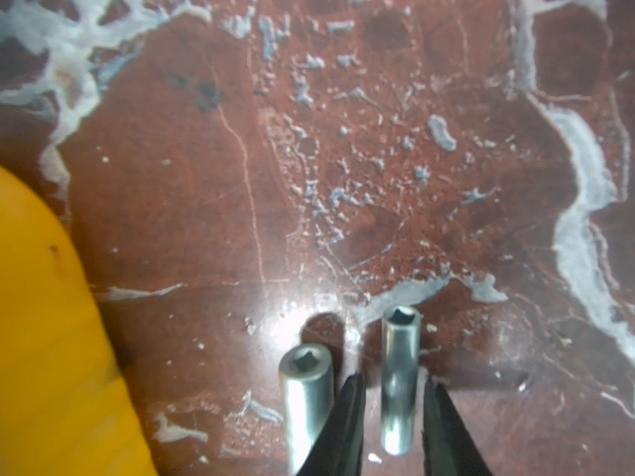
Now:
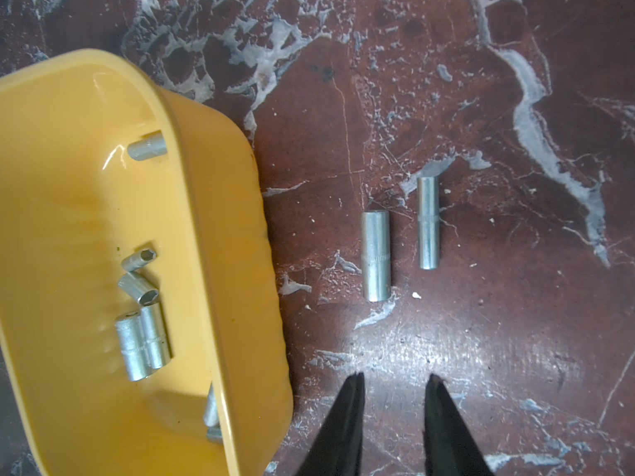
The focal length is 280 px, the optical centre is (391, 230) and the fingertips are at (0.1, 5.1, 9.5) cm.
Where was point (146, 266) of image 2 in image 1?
out of view
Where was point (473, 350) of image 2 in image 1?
out of view
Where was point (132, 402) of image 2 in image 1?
out of view
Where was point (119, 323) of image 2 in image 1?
out of view
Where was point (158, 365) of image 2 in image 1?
out of view
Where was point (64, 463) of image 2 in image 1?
out of view
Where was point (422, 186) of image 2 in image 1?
[394, 336]
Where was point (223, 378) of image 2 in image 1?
out of view
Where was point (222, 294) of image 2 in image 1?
out of view
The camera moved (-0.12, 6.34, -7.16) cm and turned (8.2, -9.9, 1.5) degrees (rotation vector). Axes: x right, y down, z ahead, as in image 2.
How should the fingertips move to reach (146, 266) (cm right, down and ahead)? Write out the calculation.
In image 1: out of view, so can't triangulate
Depth by eye ~ 21.7 cm
Right of the camera = (x - centre x) * depth / focal length = (146 - 391) * 21.7 / 280 = -19.0 cm
Down from the camera = (y - centre y) * depth / focal length = (266 - 230) * 21.7 / 280 = 2.8 cm
Offset = (right, down, depth) - fingertips = (-19.0, 2.8, 21.7) - (0.1, 5.1, 9.5) = (-19.1, -2.3, 12.2) cm
Would the fingertips close on that exact spot? no
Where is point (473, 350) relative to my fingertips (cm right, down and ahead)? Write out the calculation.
In image 1: out of view, so can't triangulate
Depth by eye ~ 16.5 cm
Right of the camera ~ 4.8 cm
Down from the camera ~ 6.6 cm
Offset = (right, down, depth) - fingertips = (4.8, 6.6, 16.5) - (0.1, 5.1, 9.5) = (4.7, 1.5, 7.0) cm
Would the fingertips close on that exact spot? no
